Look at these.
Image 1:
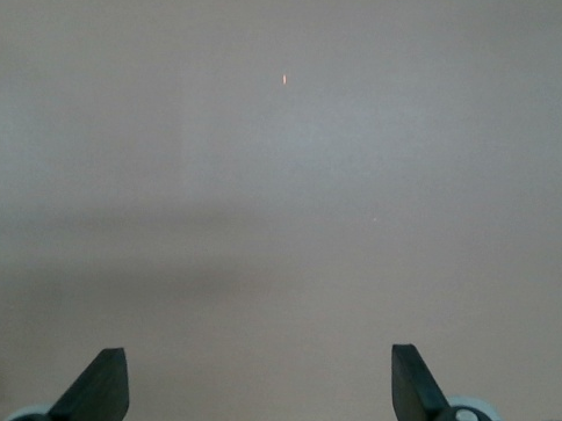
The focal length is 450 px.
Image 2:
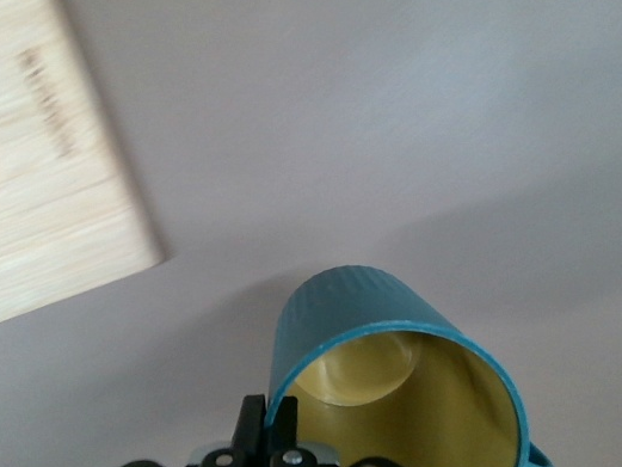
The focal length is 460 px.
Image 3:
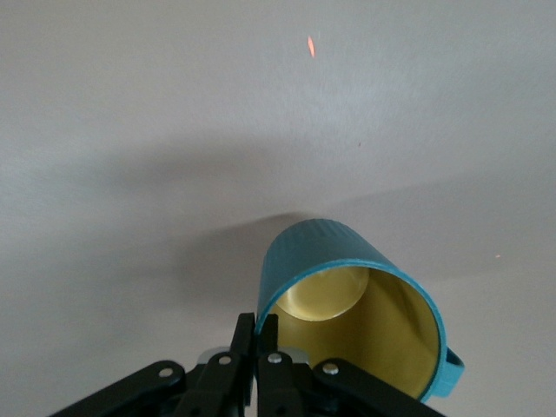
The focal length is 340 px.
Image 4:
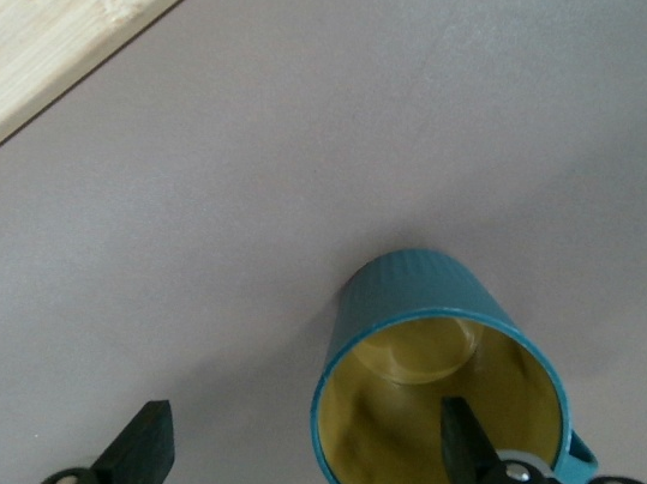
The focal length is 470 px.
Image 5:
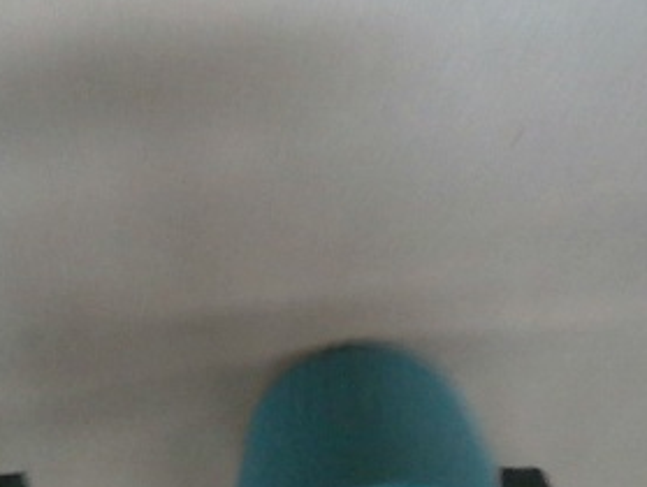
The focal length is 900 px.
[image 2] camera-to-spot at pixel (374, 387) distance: 23 centimetres.
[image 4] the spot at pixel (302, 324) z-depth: 24 centimetres.
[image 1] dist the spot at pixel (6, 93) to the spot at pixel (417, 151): 56 centimetres.
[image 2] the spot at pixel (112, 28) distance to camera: 30 centimetres.
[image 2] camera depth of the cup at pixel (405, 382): 23 centimetres.
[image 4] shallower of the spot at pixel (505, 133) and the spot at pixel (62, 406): The spot at pixel (505, 133).
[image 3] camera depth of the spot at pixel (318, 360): 20 centimetres.
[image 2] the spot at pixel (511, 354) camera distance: 33 centimetres.
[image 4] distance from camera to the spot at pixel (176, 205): 24 centimetres.
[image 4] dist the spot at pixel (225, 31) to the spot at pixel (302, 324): 15 centimetres.
